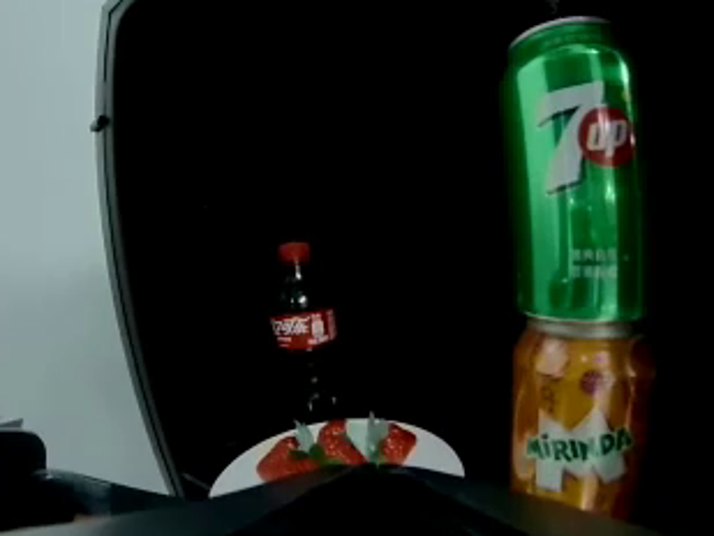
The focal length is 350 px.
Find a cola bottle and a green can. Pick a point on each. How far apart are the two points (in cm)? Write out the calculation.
Cola bottle: pixel (303, 326), depth ≈ 28.5 cm
Green can: pixel (567, 91), depth ≈ 8.5 cm
Offset across the image ≈ 14.3 cm
Depth offset = 28.5 - 8.5 = 20.0 cm
Total distance = √(offset across the image² + depth offset²) = √(14.3² + 20.0²) = 24.6 cm
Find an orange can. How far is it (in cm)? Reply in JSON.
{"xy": [581, 380], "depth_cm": 10.6}
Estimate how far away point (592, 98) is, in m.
0.082
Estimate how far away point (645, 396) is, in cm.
10.0
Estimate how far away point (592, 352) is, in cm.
10.4
